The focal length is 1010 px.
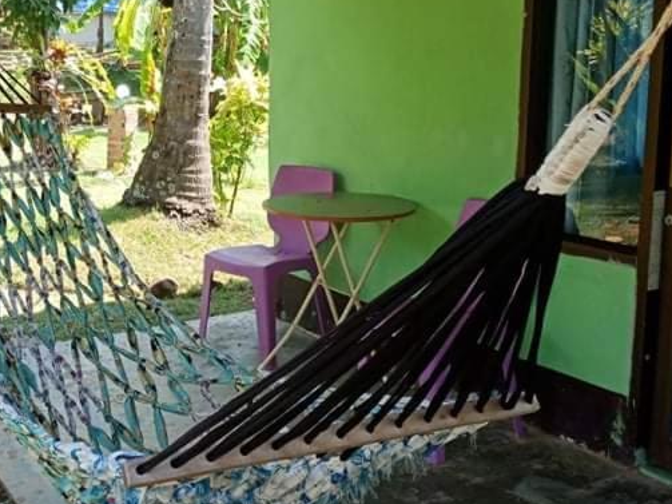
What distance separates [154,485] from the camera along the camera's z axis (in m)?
1.86

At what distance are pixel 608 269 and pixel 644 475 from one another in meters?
0.63

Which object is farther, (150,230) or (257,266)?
(150,230)

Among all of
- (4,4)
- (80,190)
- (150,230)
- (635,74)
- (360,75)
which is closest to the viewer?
(635,74)

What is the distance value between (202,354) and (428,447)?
3.82ft

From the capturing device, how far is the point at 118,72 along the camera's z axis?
1414 centimetres

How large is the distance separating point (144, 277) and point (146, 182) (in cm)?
186

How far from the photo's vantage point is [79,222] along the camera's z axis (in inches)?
138

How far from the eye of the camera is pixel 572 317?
3362mm

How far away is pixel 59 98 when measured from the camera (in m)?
8.65

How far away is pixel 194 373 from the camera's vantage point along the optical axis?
3.09 meters

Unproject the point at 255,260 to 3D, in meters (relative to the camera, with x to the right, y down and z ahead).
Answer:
(-0.33, 0.03, 4.20)

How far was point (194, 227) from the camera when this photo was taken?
24.0ft

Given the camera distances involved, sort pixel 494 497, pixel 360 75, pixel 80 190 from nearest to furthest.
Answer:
pixel 494 497 → pixel 80 190 → pixel 360 75

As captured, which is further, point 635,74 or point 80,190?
point 80,190

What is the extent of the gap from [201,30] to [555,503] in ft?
16.6

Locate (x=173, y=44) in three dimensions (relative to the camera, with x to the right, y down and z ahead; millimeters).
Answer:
(-1193, -1516, 7301)

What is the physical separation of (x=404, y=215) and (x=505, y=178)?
1.36 ft

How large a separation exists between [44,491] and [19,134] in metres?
1.32

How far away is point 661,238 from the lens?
3018 millimetres

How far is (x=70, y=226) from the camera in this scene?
349 centimetres

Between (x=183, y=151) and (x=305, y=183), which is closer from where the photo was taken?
(x=305, y=183)

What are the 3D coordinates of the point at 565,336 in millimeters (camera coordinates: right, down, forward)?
(752, 274, 3393)
